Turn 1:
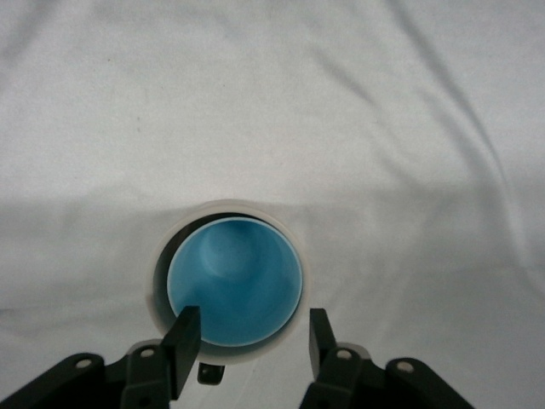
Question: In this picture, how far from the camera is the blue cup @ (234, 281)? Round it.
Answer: About 26 centimetres from the camera.

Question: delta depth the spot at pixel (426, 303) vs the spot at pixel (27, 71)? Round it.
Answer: The gap is 6 centimetres.

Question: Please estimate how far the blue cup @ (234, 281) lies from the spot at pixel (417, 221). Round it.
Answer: That's roughly 17 centimetres.

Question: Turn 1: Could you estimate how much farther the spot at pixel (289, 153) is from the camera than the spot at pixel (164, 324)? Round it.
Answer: Estimated 9 centimetres.

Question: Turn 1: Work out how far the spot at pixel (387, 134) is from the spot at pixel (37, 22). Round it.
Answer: Roughly 28 centimetres in a straight line.

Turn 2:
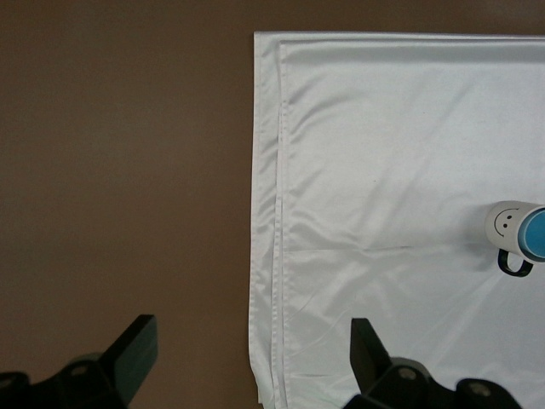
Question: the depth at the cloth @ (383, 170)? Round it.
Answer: I'd estimate 57 centimetres.

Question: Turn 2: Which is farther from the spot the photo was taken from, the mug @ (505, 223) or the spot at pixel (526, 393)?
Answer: The farther one is the spot at pixel (526, 393).

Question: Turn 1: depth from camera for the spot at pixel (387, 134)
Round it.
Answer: 28 centimetres from the camera.

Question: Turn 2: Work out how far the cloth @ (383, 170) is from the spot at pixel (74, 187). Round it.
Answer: They're about 55 centimetres apart.

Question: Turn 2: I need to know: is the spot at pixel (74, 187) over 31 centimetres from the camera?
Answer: yes

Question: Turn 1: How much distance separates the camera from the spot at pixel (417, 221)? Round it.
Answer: Close to 29 centimetres.

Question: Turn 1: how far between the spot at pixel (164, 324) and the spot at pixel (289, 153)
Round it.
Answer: About 16 centimetres.

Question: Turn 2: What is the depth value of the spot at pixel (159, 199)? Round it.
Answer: Depth: 58 centimetres.

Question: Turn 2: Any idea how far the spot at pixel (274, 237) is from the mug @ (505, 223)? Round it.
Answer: I get 38 centimetres.

